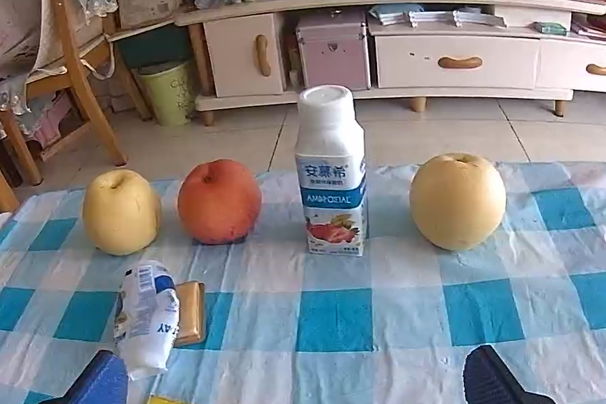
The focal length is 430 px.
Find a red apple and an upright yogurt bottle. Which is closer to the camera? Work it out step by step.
Red apple: at (220, 202), depth ≈ 36.0 cm
Upright yogurt bottle: at (332, 184), depth ≈ 31.4 cm
Comparison: 31.4 < 36.0
Answer: upright yogurt bottle
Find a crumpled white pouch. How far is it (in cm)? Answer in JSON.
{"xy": [147, 318], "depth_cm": 30.0}
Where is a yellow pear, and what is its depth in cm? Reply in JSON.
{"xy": [121, 212], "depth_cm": 36.4}
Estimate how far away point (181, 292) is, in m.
0.34
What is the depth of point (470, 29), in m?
1.17
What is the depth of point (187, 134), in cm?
154.3
